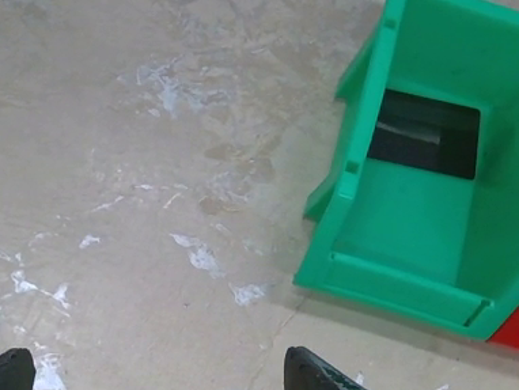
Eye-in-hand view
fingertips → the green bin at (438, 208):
11.0 inches.
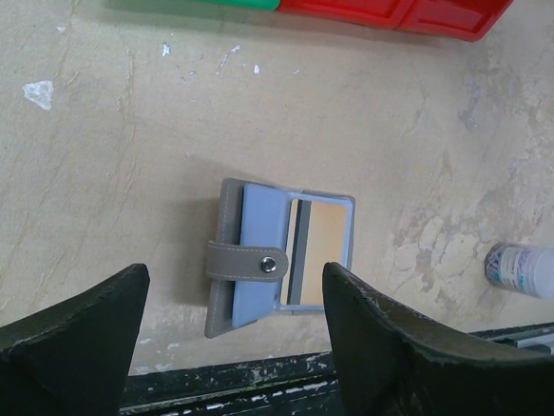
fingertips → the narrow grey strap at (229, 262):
2.8 inches.
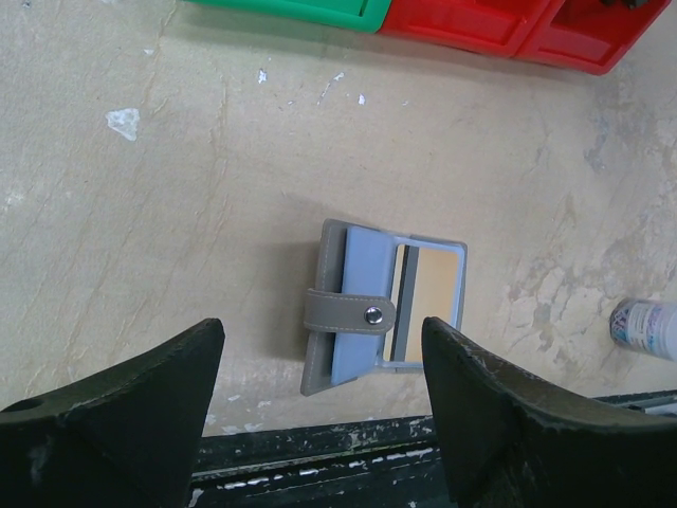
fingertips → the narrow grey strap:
2.8 inches.
